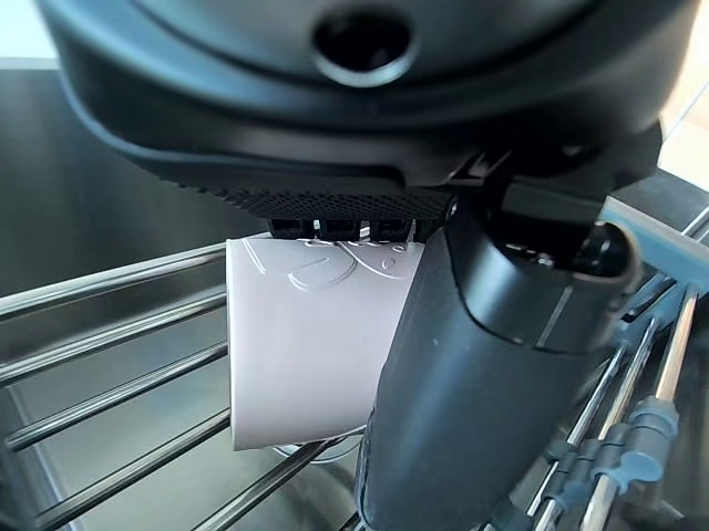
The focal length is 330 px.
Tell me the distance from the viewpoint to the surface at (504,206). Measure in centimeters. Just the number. 6.1
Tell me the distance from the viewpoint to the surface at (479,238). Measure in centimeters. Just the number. 6.1
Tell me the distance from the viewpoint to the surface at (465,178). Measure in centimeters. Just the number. 6.4
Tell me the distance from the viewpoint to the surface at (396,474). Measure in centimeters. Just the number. 9.0
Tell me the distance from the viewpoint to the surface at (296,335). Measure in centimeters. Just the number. 9.9
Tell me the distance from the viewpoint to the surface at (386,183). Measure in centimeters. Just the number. 6.3
